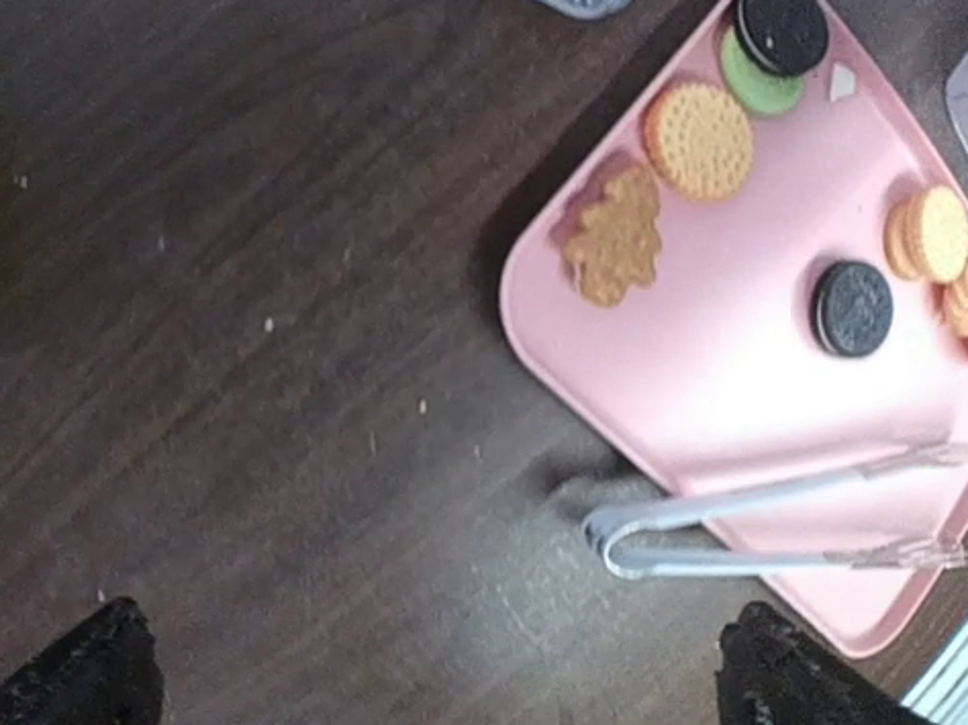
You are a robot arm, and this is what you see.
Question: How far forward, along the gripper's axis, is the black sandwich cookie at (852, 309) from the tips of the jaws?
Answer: Approximately 18.0 centimeters

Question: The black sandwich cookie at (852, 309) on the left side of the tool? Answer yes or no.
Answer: No

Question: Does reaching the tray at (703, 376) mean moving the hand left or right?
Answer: Right

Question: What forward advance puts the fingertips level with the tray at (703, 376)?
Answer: Approximately 16.9 centimeters

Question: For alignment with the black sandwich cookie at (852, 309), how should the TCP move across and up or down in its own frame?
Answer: 18.5 centimeters right / 3.0 centimeters down

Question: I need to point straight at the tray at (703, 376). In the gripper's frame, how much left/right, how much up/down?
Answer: 11.0 centimeters right / 5.5 centimeters down

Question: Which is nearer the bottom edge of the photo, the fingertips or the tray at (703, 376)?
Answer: The fingertips

